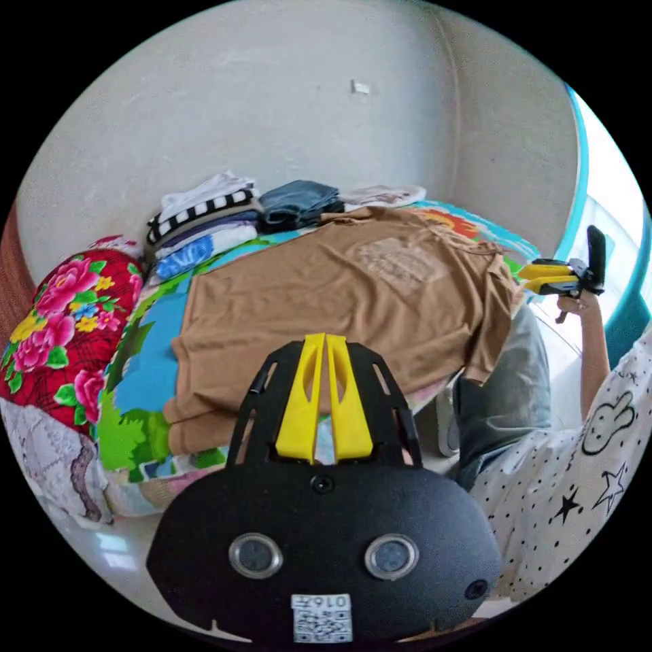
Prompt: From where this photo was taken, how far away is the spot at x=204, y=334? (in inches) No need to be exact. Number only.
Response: 14

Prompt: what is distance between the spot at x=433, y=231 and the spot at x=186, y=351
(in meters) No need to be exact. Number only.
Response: 0.81

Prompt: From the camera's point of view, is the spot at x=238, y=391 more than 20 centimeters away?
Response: yes

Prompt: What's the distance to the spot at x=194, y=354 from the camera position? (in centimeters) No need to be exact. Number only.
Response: 32

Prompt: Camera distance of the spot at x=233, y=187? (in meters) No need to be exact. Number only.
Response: 0.61

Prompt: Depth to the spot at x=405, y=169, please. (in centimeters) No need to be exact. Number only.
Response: 116

